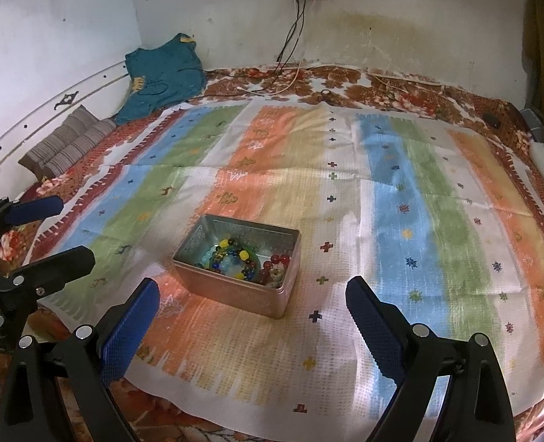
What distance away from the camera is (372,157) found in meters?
0.51

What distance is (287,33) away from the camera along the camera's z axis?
861 millimetres

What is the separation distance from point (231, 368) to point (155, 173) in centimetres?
45.8

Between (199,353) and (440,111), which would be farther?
(440,111)

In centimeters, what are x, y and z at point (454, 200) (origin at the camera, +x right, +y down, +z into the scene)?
(38.7, -4.1, 40.6)

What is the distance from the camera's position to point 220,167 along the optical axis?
500 millimetres

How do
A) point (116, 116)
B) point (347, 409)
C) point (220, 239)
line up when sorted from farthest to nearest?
1. point (116, 116)
2. point (220, 239)
3. point (347, 409)

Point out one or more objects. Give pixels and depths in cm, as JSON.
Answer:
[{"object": "beads", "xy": [235, 260], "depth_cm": 33.9}, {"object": "tin", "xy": [241, 292], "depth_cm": 25.8}]

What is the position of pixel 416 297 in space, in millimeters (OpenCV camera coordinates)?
(200, 105, 281)

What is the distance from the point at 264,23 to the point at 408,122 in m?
0.78

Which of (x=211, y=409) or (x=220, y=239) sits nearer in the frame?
(x=211, y=409)

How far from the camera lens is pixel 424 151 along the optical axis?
1.752 feet

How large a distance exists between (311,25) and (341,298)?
1088 millimetres

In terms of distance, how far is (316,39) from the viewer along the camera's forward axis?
85.1 centimetres

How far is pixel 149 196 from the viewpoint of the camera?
0.47 metres

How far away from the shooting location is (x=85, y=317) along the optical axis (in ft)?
0.83

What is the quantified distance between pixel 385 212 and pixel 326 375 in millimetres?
290

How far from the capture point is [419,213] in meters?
0.39
